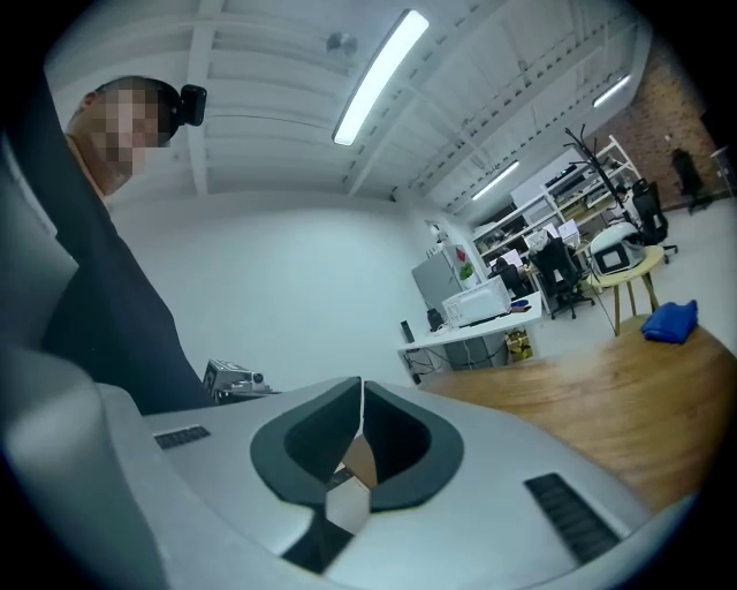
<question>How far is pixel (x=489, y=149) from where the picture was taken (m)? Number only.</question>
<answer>2.203</answer>
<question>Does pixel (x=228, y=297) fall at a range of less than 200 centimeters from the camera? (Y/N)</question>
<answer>Y.</answer>
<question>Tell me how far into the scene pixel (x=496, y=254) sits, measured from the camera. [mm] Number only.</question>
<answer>3358</answer>
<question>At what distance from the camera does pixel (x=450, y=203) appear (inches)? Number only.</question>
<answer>148.9</answer>
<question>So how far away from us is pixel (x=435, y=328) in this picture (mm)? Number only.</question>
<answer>1594</answer>
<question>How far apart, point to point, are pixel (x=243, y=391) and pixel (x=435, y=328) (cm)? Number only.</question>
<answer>163.8</answer>
